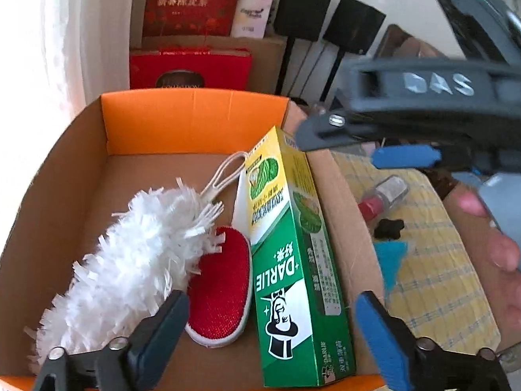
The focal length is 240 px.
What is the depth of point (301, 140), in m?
0.125
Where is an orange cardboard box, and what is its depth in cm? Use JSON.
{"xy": [195, 111], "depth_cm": 25.5}
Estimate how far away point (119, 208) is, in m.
0.232
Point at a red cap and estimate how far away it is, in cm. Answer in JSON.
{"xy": [371, 209], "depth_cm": 29.0}
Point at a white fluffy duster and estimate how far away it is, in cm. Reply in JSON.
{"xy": [132, 259], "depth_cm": 13.8}
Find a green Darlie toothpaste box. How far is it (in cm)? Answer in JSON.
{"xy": [297, 275], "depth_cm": 15.9}
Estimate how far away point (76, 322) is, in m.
0.104
